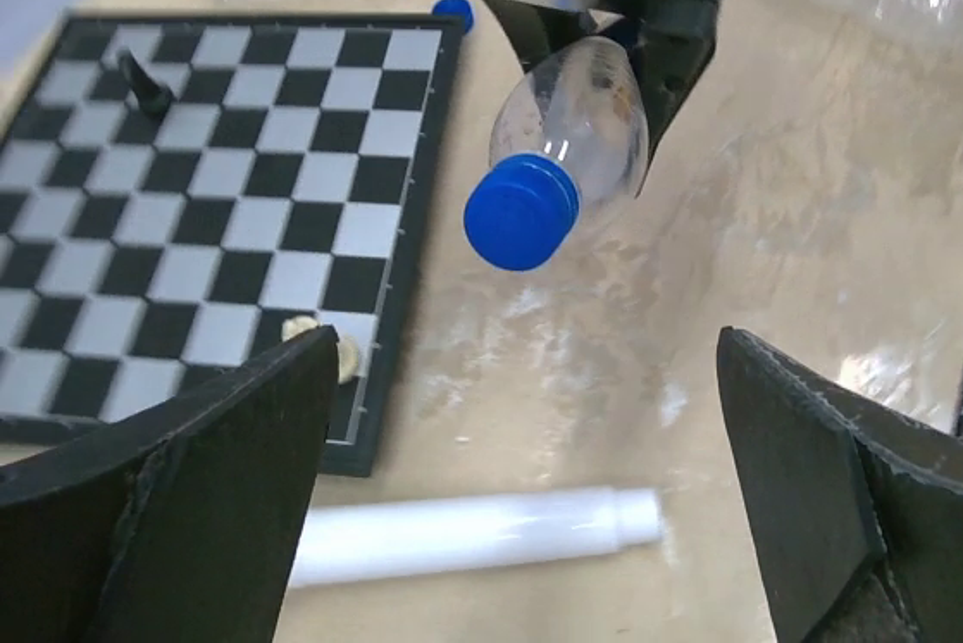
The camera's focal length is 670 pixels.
Prompt: From the wrist camera view, is the bottle at 569,142 on the gripper's left side? Return JSON.
Response: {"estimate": false}

Prompt: From the wrist camera view, is the round blue plastic screw cap at 450,6 on the gripper's left side? Return JSON.
Response: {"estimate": true}

Prompt: The round blue plastic screw cap at 450,6 — how far ahead of the fingertips along the approach axis? Report lengths in m. Return JSON.
Response: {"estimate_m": 0.375}

Prompt: How far in the gripper's pointing direction does the bottle at 569,142 lie beyond the fingertips? Report lengths in m. Return JSON.
Response: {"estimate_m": 0.084}

